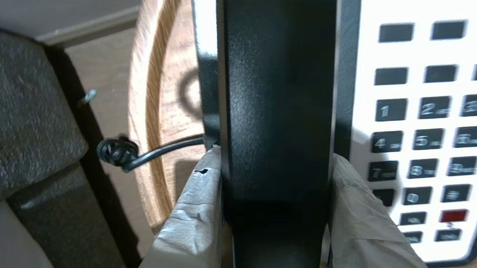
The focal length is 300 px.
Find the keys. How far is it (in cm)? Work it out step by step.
Pixel: (433, 142)
Edges: (414, 139), (442, 138)
Span in the image = sqrt((442 - 414)^2 + (139 - 138)^2) = 28 px
Physical span: about 1.4 cm
Depth = focal length * physical span / span in the image = 300 * 1.4 / 28 = 15.0 cm
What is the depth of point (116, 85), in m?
0.768
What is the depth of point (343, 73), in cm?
13.6
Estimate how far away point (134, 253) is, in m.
0.888
